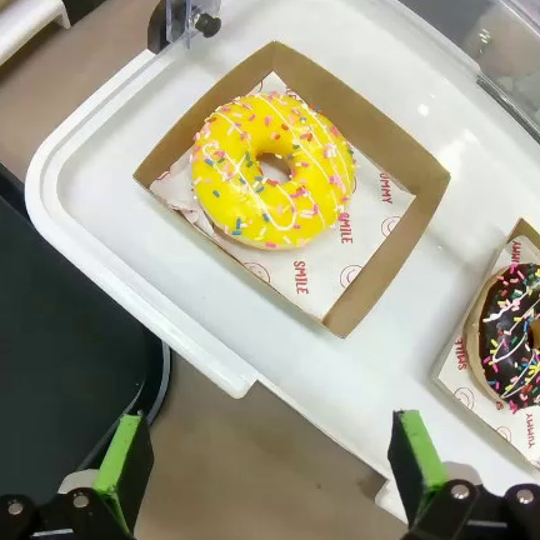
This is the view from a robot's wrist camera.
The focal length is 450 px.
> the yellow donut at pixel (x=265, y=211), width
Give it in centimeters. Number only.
8.7
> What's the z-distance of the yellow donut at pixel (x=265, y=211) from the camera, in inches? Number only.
9.0
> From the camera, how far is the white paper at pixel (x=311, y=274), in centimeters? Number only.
25.5
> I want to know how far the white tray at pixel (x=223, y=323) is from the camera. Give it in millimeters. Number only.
245
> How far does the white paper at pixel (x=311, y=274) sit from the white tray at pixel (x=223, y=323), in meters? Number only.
0.058
